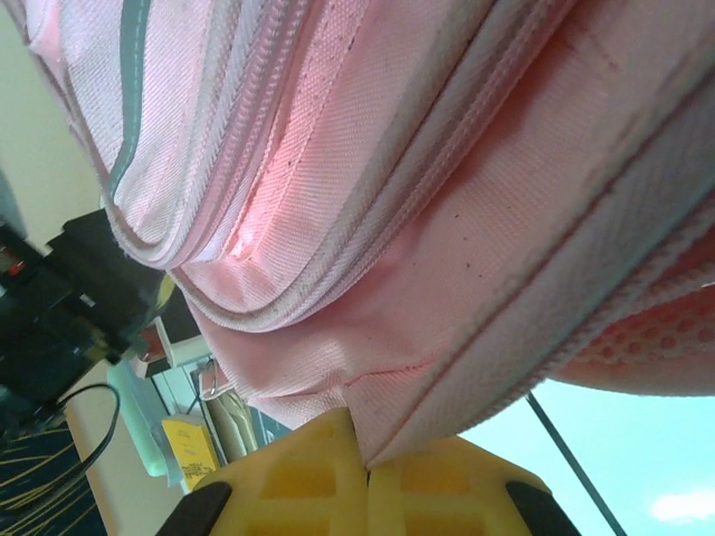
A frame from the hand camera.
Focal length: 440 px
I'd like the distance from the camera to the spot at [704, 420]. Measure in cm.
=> 12 centimeters or so.
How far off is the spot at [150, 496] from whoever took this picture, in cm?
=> The spot at [150, 496] sits about 70 centimeters away.
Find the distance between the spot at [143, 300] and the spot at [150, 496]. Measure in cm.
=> It comes to 64 centimeters.
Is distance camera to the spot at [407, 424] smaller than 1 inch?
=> No
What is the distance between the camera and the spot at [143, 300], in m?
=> 0.22 meters or so.
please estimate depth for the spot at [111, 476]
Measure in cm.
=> It's roughly 70 centimeters from the lens.
